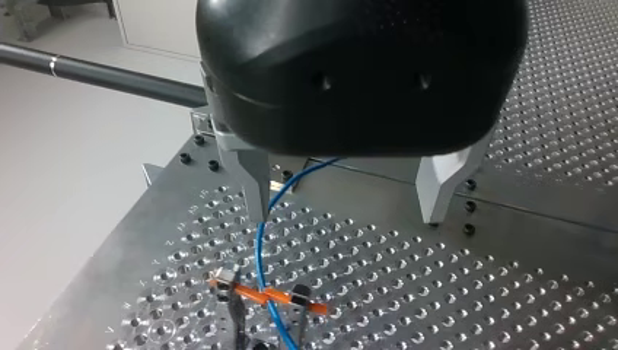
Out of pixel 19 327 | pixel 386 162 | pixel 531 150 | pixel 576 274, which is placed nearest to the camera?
pixel 576 274

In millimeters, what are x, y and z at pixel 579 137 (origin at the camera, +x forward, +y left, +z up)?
(503, -300, 58)

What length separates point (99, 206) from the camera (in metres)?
1.302

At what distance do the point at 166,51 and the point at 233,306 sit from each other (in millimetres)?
1908

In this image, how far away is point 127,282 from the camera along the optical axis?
32.9cm

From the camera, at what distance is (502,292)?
0.349 m

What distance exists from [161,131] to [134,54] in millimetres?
535

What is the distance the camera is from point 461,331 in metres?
0.319

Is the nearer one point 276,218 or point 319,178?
point 276,218

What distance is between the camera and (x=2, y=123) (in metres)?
1.529

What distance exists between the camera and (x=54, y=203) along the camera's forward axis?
1300 mm

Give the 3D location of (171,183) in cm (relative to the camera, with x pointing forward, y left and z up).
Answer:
(40.7, 13.1, 0.5)

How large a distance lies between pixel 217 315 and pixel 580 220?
33.3 centimetres

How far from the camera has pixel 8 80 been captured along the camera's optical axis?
5.587 ft

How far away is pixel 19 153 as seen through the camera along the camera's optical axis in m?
1.433

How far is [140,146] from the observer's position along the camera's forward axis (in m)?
1.481

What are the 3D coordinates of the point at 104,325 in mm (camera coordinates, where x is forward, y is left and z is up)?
(304, 143, -94)

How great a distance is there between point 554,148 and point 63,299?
488mm

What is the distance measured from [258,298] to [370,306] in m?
0.200

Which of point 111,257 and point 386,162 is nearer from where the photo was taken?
point 111,257

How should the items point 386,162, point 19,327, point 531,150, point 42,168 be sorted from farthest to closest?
point 42,168 > point 19,327 > point 531,150 > point 386,162

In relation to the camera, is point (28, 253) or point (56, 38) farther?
point (56, 38)

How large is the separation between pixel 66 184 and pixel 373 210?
1249 millimetres
